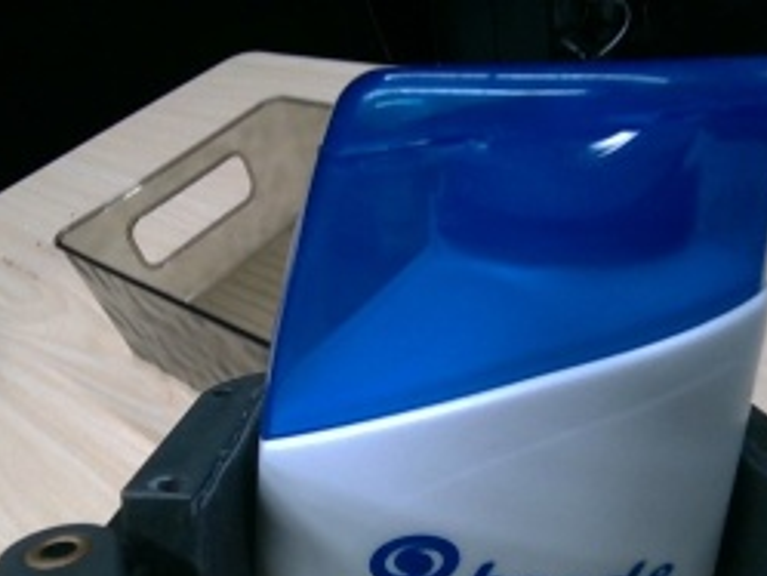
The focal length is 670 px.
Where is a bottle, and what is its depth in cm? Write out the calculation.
Pixel: (522, 337)
Endpoints: (272, 368), (743, 426)
Size in pixels = √((743 - 272)² + (426 - 368)²) = 475 px
Real size ≈ 5.1 cm
Depth = focal length · real size / size in pixels = 670 · 5.1 / 475 = 7.2 cm
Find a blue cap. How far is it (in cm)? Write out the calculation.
Pixel: (543, 201)
Endpoints: (522, 68), (531, 373)
Size in pixels = √((531 - 522)² + (373 - 68)²) = 305 px
Real size ≈ 2.9 cm
Depth = focal length · real size / size in pixels = 670 · 2.9 / 305 = 6.4 cm
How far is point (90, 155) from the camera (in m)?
0.575
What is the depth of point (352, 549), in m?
0.075
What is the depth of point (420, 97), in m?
0.063
